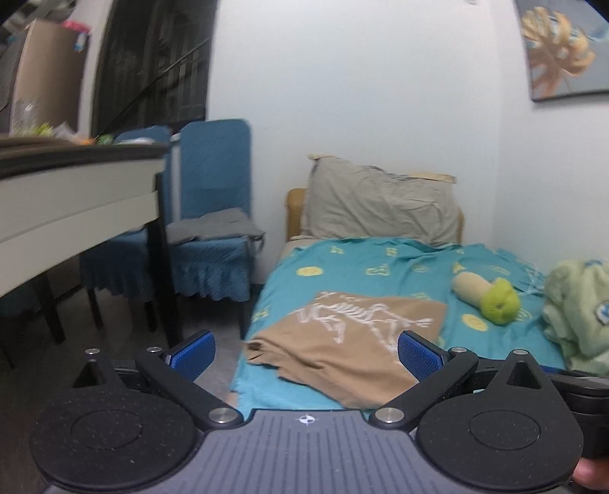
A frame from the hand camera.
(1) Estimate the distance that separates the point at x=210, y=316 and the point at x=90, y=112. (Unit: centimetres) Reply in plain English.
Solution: About 162.4 cm.
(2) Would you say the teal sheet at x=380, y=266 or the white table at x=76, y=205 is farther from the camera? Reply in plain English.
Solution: The teal sheet is the farther one.
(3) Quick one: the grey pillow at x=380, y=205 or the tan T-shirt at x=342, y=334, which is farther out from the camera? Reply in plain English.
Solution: The grey pillow is more distant.
